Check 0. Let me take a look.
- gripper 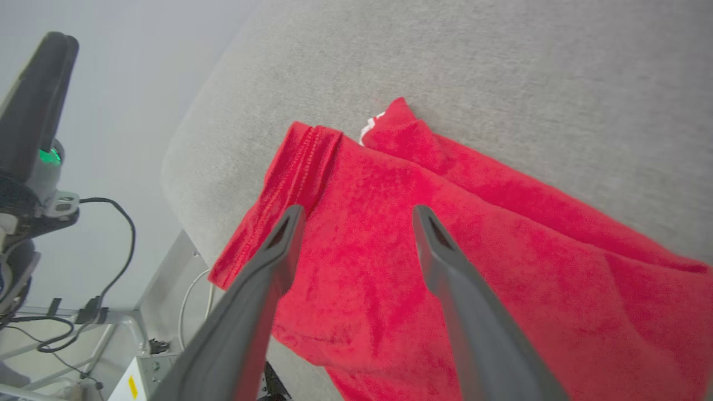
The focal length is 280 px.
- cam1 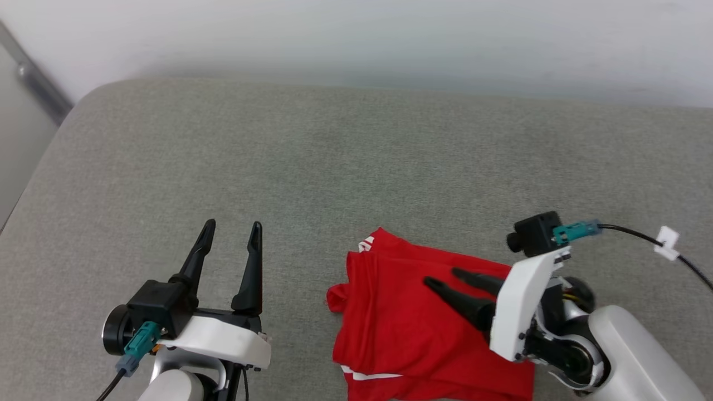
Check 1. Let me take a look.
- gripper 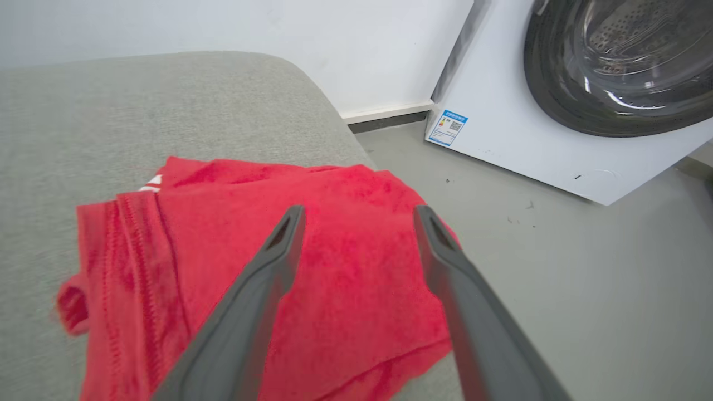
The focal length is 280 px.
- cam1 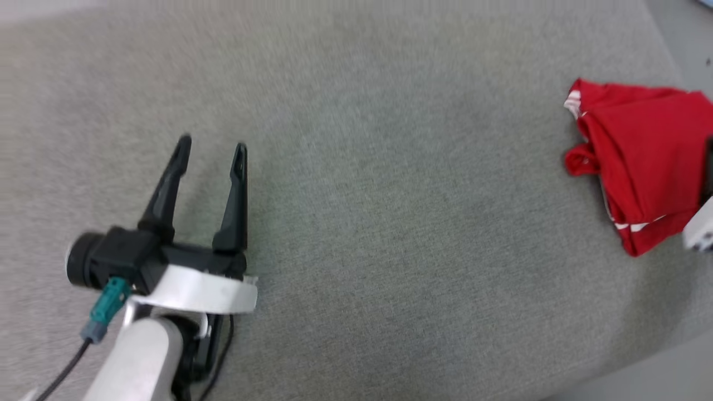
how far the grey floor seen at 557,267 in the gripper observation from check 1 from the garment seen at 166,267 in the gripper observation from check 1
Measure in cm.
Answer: The grey floor seen at 557,267 in the gripper observation from check 1 and the garment seen at 166,267 in the gripper observation from check 1 sit about 88.1 centimetres from each other.
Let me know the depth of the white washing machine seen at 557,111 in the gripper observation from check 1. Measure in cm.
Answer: The depth of the white washing machine seen at 557,111 in the gripper observation from check 1 is 66.1 centimetres.
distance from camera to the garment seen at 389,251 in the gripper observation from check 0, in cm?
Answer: The garment seen at 389,251 in the gripper observation from check 0 is at a depth of 15.5 centimetres.
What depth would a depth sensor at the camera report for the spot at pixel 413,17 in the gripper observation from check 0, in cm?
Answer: Measured from the camera, the spot at pixel 413,17 in the gripper observation from check 0 is 25.5 centimetres away.
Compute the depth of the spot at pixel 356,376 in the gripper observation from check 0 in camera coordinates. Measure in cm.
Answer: The camera's distance to the spot at pixel 356,376 in the gripper observation from check 0 comes out to 15.3 centimetres.
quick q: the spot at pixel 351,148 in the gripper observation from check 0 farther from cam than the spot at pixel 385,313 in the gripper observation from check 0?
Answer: Yes.
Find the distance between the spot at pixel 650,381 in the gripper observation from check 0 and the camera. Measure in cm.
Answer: From the lens, the spot at pixel 650,381 in the gripper observation from check 0 is about 9.2 centimetres away.
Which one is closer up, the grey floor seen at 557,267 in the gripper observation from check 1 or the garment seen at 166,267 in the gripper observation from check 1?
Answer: Between the grey floor seen at 557,267 in the gripper observation from check 1 and the garment seen at 166,267 in the gripper observation from check 1, the one closer to the camera is the garment.
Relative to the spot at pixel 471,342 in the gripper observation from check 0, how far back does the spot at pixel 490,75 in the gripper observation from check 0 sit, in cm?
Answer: The offset in depth of the spot at pixel 490,75 in the gripper observation from check 0 relative to the spot at pixel 471,342 in the gripper observation from check 0 is 12.5 centimetres.
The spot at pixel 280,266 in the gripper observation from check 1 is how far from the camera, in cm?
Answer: The range from the camera to the spot at pixel 280,266 in the gripper observation from check 1 is 8.1 centimetres.
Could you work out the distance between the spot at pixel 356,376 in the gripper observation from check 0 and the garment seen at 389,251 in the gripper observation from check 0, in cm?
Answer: The actual distance between the spot at pixel 356,376 in the gripper observation from check 0 and the garment seen at 389,251 in the gripper observation from check 0 is close to 7.4 centimetres.
